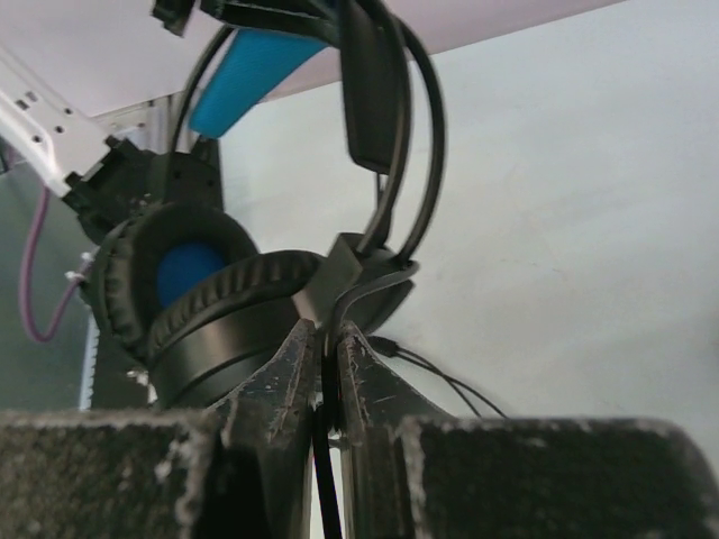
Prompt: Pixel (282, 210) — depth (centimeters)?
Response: 54.1 centimeters.

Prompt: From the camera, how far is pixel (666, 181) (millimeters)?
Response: I'd estimate 490 millimeters.

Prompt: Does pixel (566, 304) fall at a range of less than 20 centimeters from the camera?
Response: No

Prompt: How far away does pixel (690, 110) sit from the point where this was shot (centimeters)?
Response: The camera is 53.7 centimeters from pixel (690, 110).

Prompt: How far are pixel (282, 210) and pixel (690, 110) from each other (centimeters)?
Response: Around 45.2 centimeters, point to point.

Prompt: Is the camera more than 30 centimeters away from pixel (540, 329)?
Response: Yes

